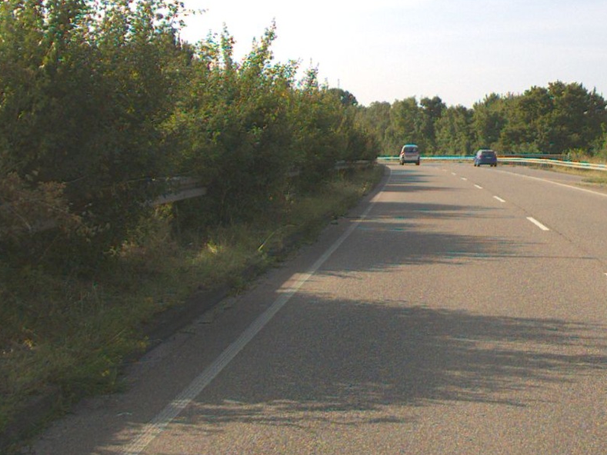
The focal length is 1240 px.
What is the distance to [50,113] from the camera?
10.0 metres

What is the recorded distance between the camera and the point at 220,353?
930 centimetres

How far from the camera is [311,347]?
9.42m

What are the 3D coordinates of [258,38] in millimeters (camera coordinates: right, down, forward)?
(-727, -2896, 20020)

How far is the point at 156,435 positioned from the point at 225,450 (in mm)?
526

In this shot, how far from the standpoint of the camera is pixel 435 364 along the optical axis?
8.70m

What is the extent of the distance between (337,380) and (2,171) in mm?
2934

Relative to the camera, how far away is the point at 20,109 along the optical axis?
9743 mm

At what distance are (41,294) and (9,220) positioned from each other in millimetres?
1206

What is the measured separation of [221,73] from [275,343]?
10.7 meters

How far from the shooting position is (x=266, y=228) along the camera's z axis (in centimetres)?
1858

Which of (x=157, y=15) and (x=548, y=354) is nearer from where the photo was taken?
(x=548, y=354)

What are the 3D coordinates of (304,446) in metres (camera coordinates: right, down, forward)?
(0.01, 1.06, 6.47)

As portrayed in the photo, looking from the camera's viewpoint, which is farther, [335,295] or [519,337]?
[335,295]

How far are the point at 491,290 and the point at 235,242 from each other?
436cm

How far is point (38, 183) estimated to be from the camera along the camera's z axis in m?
10.0

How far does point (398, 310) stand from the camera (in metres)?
11.5

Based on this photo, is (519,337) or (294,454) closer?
(294,454)

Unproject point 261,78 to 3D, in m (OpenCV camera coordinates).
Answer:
(-0.64, -2.21, 19.47)

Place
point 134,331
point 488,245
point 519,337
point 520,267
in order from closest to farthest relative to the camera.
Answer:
point 134,331
point 519,337
point 520,267
point 488,245

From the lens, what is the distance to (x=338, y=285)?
13535 millimetres

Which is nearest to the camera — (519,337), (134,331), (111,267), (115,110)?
(134,331)

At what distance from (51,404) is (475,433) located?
2.32 m
